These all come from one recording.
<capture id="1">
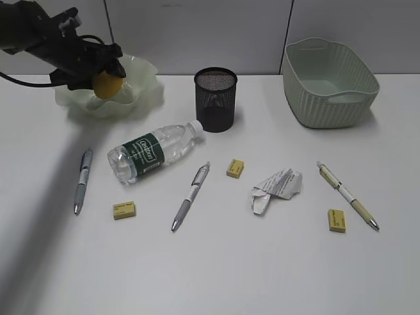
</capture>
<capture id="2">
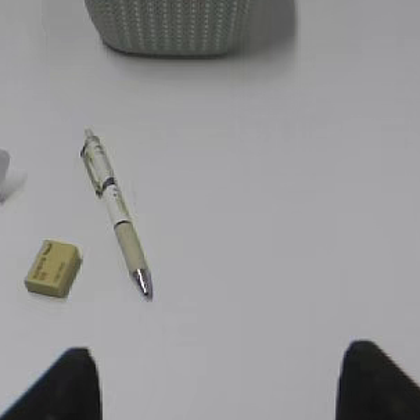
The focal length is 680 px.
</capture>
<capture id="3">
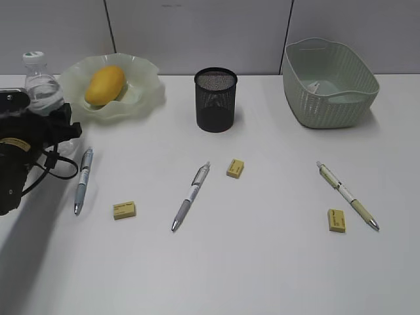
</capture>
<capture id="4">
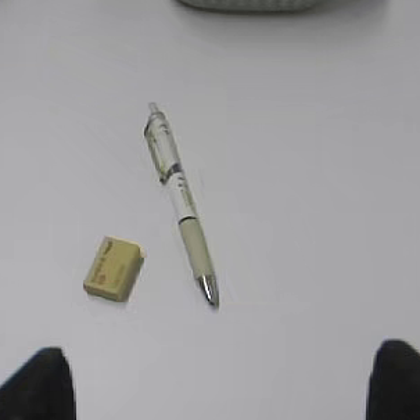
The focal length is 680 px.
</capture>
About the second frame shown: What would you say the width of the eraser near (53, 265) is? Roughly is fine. It's about 1 in across.
